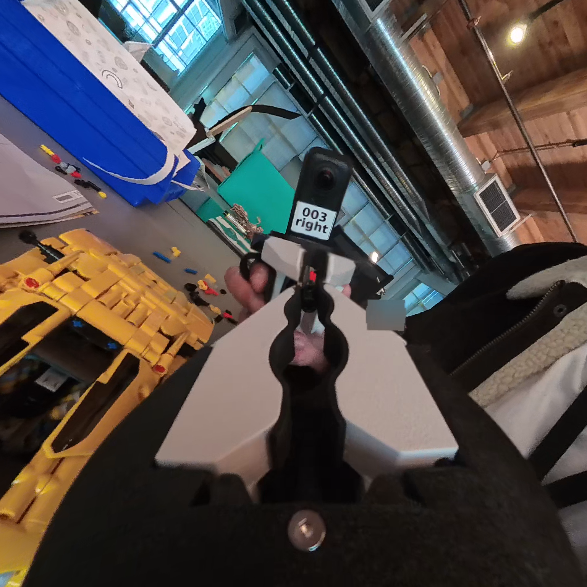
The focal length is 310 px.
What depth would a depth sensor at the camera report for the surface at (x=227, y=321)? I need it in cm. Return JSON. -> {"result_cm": 43.6}
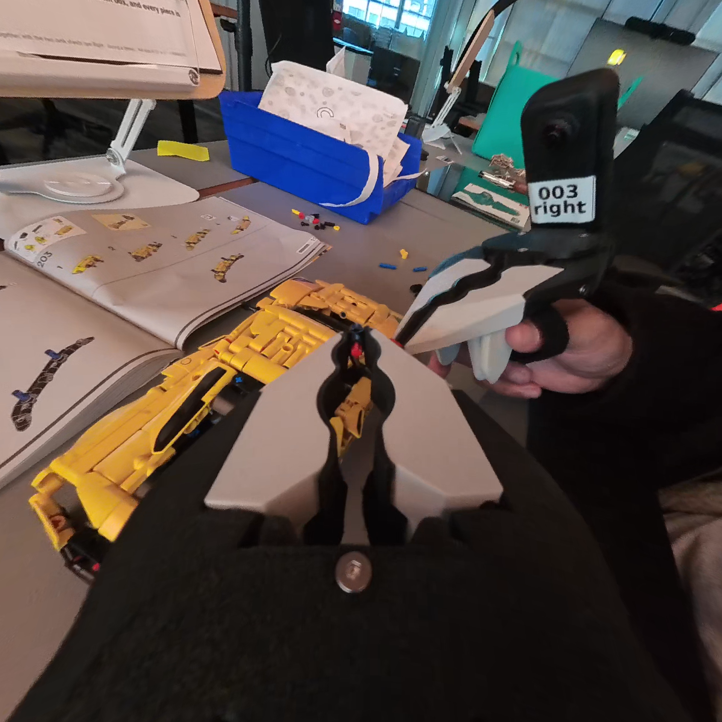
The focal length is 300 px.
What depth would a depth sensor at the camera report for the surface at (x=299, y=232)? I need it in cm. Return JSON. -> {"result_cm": 42.3}
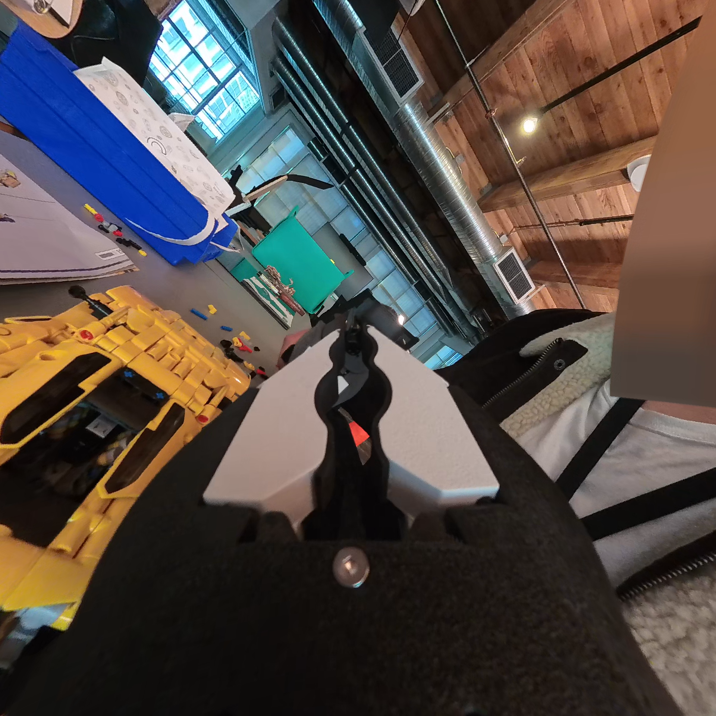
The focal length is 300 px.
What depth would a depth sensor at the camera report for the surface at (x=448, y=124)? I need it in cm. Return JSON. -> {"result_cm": 371.3}
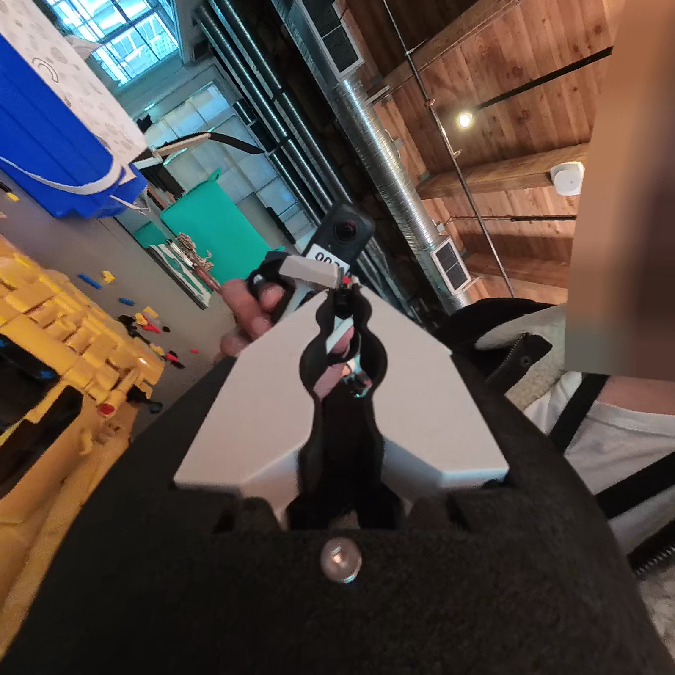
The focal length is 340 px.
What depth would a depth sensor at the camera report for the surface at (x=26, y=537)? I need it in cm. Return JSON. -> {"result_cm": 9.7}
